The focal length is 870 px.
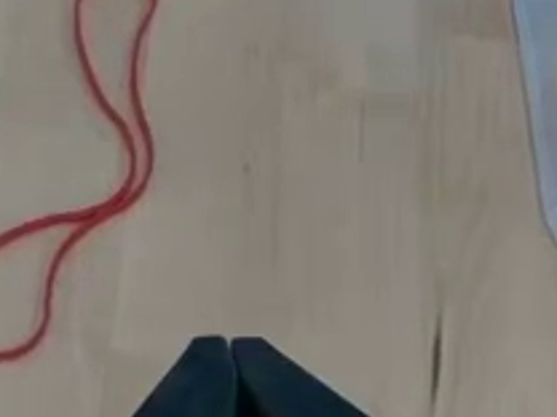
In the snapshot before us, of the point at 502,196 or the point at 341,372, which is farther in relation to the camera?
the point at 502,196

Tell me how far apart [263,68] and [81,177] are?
0.075 metres

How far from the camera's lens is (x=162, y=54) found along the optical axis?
0.290m

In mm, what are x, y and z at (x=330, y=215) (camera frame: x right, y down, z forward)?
(15, 2, 281)

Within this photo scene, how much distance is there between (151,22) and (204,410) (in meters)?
0.230

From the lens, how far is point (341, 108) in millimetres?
300

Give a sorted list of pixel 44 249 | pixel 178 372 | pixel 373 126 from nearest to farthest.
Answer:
1. pixel 178 372
2. pixel 44 249
3. pixel 373 126

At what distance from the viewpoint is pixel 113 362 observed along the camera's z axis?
242 mm

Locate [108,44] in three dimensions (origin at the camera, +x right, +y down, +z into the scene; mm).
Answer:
(-57, -55, 286)

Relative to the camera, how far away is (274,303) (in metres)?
0.263

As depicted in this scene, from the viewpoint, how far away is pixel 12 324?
23.8 centimetres

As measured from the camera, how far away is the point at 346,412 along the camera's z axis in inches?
3.31

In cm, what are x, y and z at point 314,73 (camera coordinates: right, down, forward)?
(1.1, -4.6, 30.3)

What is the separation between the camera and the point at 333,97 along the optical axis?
30.0 cm

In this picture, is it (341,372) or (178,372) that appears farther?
(341,372)

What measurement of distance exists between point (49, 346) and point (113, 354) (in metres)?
0.018

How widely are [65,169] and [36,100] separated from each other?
0.087 ft

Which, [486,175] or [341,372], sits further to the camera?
[486,175]

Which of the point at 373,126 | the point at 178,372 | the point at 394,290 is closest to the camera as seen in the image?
the point at 178,372

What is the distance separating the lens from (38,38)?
279 mm

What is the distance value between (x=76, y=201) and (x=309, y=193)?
7.4cm

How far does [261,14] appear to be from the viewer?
1.009ft

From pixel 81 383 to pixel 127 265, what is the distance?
0.038 metres
